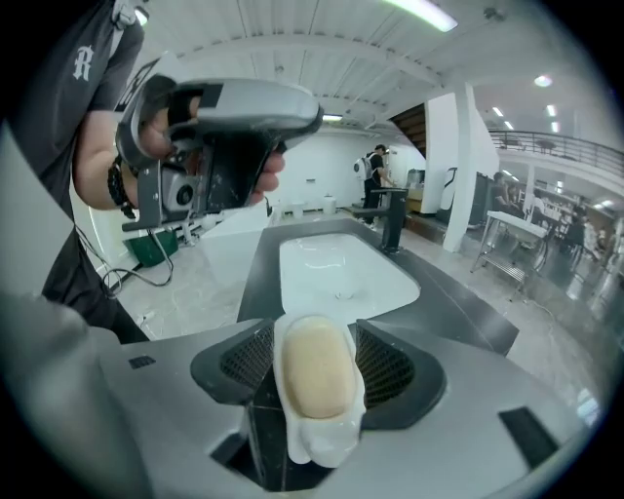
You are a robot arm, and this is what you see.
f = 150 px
1. Find the distance between the spot at pixel [259, 301] and the camera. Answer in a sentence.
The depth is 0.9 feet.
2. Given the spot at pixel [175, 260] and the spot at pixel [360, 198], return the one farther from the camera. Answer in a sentence.
I think the spot at pixel [360, 198].
3. Tell me the distance from the viewpoint to the spot at pixel [194, 236]. Tell me briefly.
Somewhere near 8.9 feet.
4. How far does the spot at pixel [189, 265] lie from the point of view of this shot? Answer in a sentence.
Its depth is about 6.3 feet.
5. please estimate depth for the spot at pixel [371, 211]
Tell me briefly.
Estimated at 1.3 feet.
6. Is the spot at pixel [282, 201] less than 9 feet out from the lens? Write 1 for yes and 0 for no.
0
7. Judging from the image, how far is the spot at pixel [259, 301] from the spot at pixel [194, 236]? Tell me briefly.
Estimated: 11.5 feet.
8. Could you work out the distance between the spot at pixel [282, 201] and the spot at pixel [175, 260]? Tell me briefly.
Best guess: 10.6 feet.
